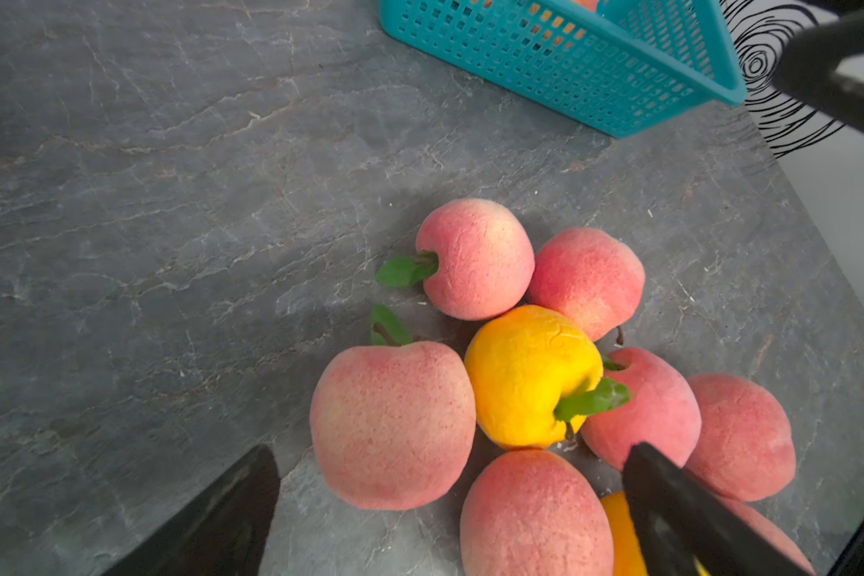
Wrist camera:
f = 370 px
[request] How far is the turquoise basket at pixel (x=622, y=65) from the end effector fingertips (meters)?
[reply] ~0.320 m.
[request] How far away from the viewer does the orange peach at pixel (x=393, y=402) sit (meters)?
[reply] ~0.155 m.
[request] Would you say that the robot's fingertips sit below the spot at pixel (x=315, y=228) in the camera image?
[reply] Yes.
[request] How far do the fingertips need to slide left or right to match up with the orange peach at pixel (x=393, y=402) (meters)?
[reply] Left: 0.024 m.
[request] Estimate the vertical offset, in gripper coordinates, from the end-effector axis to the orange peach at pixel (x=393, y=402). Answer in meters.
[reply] Down: 0.035 m.
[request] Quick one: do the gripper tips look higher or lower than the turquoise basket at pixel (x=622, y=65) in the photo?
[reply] Lower.
